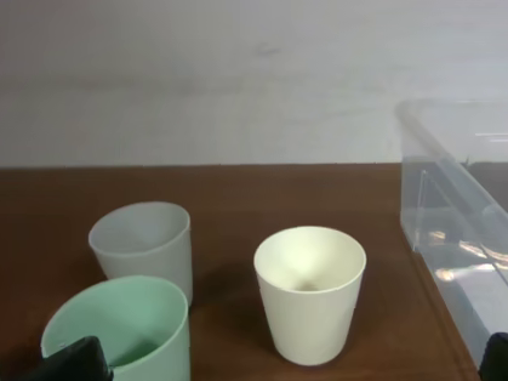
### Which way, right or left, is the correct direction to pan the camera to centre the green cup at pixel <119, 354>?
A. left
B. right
A

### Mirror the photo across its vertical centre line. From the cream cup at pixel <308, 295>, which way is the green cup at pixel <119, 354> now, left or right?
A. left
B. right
B

